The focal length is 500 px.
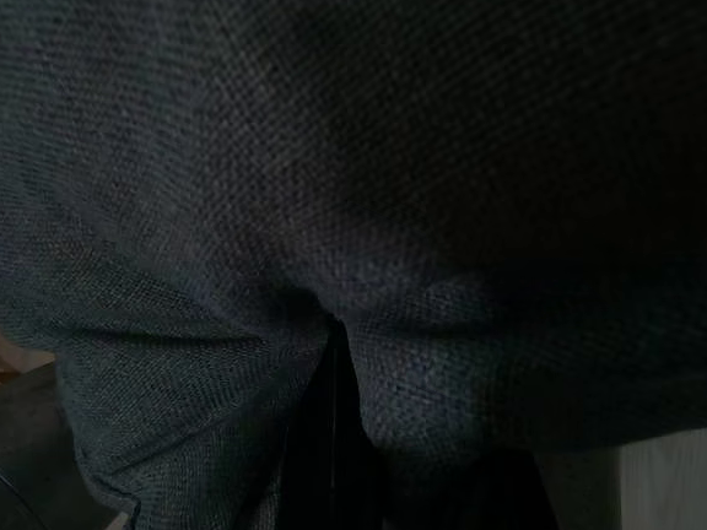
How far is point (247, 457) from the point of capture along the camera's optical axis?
0.318 feet

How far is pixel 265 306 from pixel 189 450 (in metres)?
0.05

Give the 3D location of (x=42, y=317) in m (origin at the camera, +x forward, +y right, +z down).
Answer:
(0.095, -0.061, 0.010)

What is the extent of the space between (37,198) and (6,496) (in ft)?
0.57

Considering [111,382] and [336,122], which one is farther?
[111,382]

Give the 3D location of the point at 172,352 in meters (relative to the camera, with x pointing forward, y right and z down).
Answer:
(0.091, -0.033, 0.016)

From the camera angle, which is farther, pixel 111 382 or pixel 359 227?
pixel 111 382

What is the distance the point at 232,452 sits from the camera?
0.314 ft

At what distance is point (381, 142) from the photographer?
52 millimetres

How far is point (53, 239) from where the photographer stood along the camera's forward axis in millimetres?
78

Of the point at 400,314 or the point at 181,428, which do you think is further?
the point at 181,428

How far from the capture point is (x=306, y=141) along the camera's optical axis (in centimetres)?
5.1

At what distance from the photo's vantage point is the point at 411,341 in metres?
0.06

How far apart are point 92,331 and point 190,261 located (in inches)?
1.82

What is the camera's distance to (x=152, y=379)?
0.305 feet

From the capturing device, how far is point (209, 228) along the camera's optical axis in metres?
0.06

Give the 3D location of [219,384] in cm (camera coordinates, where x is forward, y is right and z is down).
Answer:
(9.2, -2.5, 2.2)

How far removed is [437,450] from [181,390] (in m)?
0.05

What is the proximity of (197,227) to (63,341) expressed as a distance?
0.06 metres

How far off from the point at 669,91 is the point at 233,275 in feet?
0.17

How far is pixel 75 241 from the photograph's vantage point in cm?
7.7
